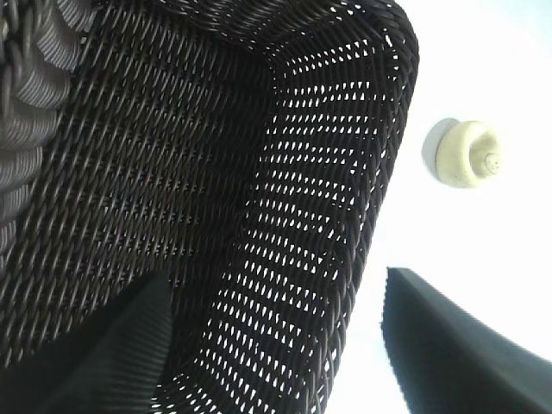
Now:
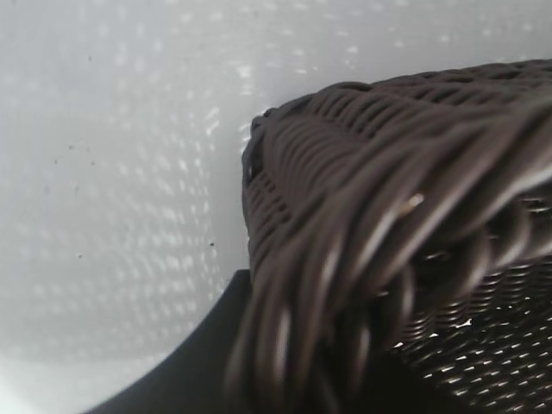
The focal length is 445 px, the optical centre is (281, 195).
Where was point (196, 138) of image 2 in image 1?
out of view
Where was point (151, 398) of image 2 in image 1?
on the gripper
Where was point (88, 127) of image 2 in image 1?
out of view
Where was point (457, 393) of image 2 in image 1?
on the gripper
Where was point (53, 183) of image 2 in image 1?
out of view
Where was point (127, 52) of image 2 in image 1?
out of view
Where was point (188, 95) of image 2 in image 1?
out of view
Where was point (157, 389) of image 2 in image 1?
on the gripper
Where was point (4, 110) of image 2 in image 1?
out of view
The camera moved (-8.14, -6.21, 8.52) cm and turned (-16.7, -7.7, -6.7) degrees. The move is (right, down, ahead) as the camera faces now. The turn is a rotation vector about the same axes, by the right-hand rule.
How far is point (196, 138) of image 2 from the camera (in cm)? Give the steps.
Same point in image 1: out of view, so can't triangulate
Depth by eye ≈ 13.1 cm
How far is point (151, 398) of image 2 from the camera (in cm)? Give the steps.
Same point in image 1: it moves with the camera, so can't triangulate
Depth by eye ≈ 6.0 cm
